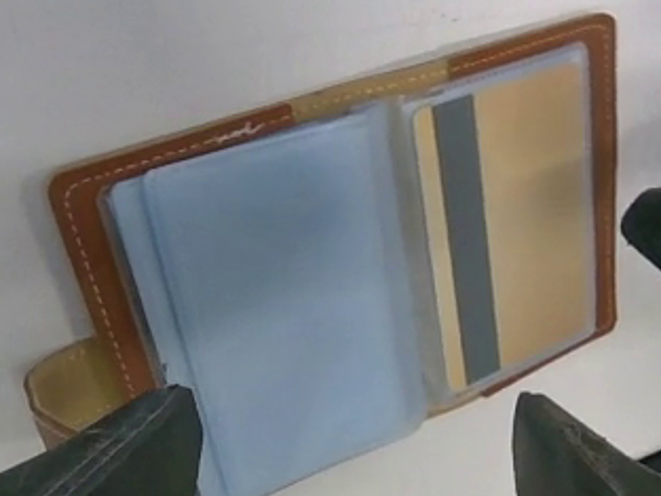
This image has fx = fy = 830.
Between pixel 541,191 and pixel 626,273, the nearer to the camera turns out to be pixel 541,191.
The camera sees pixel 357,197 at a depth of 21.0 centimeters.
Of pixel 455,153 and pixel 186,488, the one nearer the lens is pixel 186,488.
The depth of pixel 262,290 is 20.4 centimeters.
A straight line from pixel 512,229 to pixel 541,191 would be 1.4 centimeters long.
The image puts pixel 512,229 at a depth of 23.7 centimeters.
